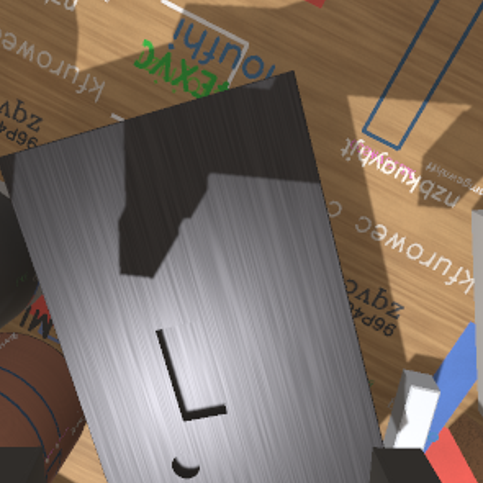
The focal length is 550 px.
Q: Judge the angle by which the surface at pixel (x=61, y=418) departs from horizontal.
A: 90°
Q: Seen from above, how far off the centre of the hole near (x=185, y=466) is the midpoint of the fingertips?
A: 2 inches
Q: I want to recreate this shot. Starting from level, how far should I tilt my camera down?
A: 77°
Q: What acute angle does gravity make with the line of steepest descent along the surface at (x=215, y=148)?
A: 90°
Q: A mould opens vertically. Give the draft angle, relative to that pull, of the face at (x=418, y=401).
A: 89°
